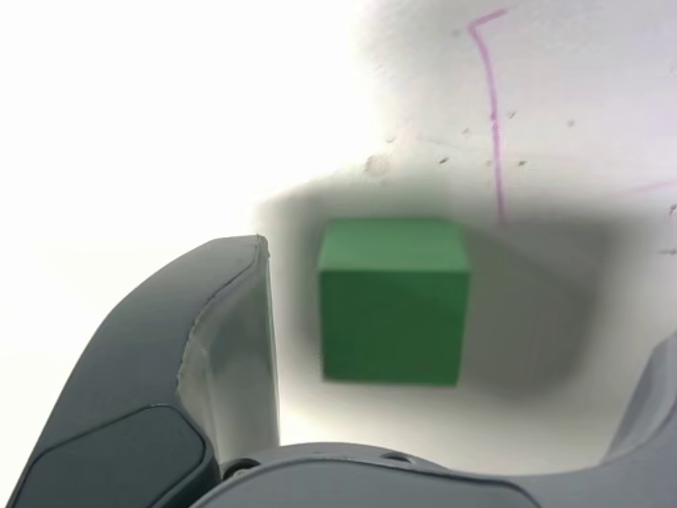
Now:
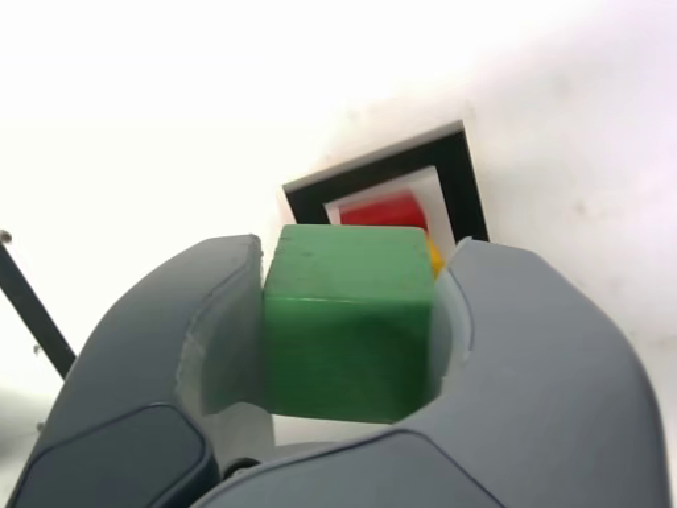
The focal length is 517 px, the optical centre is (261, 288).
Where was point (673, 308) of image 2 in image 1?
out of view
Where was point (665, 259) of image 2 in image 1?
out of view
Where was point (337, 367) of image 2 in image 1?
moved
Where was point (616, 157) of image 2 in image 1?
out of view
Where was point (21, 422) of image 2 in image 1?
out of view
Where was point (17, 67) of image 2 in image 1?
out of view
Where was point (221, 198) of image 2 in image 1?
out of view
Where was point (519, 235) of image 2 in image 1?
out of view
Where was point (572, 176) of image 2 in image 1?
out of view
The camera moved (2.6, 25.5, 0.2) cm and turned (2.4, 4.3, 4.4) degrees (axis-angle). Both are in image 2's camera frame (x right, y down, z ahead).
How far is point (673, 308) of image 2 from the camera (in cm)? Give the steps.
In image 1: out of view, so can't triangulate
Estimated depth ≈ 29.5 cm
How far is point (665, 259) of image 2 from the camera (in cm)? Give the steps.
In image 1: out of view, so can't triangulate
Estimated depth ≈ 28.3 cm
